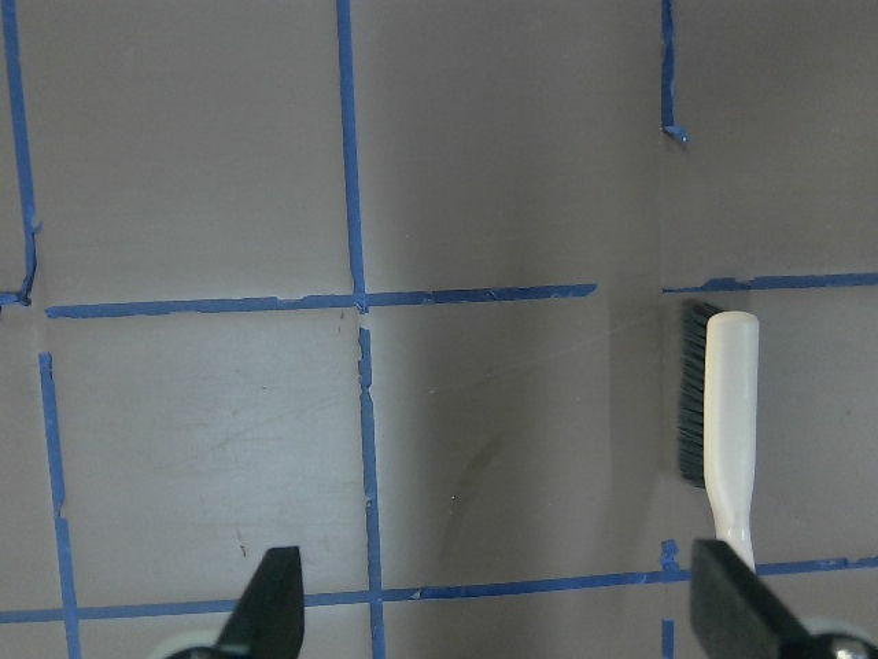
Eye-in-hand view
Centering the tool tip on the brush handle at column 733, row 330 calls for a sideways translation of 0.195 metres to the right.
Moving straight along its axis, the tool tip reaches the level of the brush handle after 0.305 metres.
